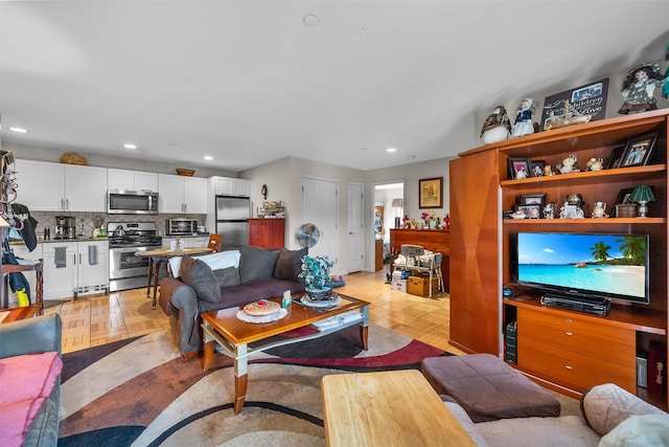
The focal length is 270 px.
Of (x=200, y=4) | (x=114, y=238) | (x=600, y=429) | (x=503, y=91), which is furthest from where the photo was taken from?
(x=114, y=238)

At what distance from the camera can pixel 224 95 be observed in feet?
8.33

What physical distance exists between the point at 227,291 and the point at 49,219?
398cm

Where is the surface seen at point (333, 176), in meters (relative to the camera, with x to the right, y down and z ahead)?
(-0.01, -1.00, 5.62)

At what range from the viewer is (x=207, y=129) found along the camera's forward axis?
3457 mm

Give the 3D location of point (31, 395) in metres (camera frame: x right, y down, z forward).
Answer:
(-1.24, 0.70, 1.09)

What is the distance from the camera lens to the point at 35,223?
3.02m

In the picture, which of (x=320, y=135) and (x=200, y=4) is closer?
(x=200, y=4)

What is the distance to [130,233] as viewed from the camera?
493 cm

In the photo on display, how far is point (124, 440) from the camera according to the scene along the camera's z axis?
1442 millimetres

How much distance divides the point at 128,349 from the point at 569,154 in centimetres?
423

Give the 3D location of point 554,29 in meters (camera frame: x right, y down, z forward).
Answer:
(1.36, -1.19, 1.63)

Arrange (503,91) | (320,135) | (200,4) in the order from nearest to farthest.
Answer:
(200,4) → (503,91) → (320,135)

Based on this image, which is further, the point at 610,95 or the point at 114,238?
the point at 114,238

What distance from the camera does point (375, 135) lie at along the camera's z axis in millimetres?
3729

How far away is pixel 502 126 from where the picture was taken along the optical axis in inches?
87.5

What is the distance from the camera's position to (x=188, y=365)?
2174 millimetres

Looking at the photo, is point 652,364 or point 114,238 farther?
point 114,238

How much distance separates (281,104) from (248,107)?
1.24ft

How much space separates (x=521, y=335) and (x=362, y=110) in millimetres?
2534

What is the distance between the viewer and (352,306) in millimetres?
2279

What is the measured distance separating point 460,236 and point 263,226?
349cm

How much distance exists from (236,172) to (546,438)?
656 cm
